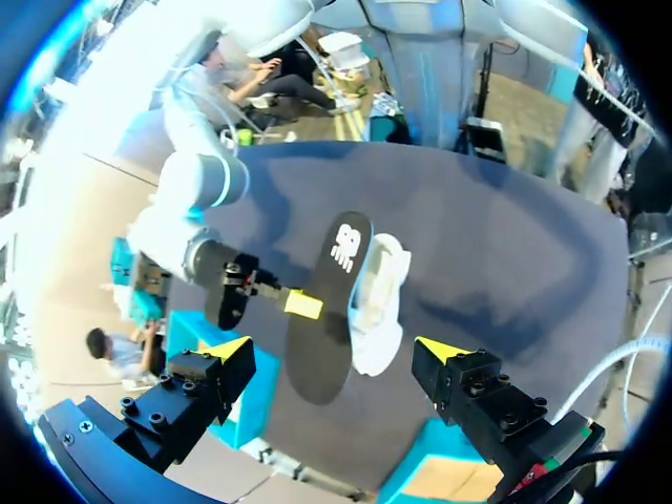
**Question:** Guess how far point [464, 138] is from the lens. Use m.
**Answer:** 0.850 m

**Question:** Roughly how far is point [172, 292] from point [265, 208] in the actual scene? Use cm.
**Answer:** 61.1 cm

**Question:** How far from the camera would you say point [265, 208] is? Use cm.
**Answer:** 65.1 cm

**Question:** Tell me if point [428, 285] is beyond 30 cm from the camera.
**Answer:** yes

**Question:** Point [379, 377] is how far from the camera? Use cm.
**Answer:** 44.3 cm

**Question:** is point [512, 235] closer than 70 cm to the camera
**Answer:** yes

